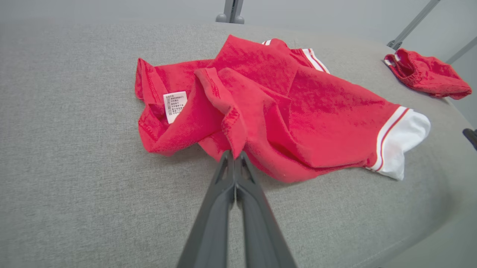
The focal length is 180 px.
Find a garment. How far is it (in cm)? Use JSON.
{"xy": [322, 116], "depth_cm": 26.4}
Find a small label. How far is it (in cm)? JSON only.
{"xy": [174, 99], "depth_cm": 20.1}
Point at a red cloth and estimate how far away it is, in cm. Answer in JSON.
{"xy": [425, 73], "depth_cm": 40.9}
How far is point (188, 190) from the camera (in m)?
0.19
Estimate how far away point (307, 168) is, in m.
0.21
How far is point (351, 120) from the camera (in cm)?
26.8
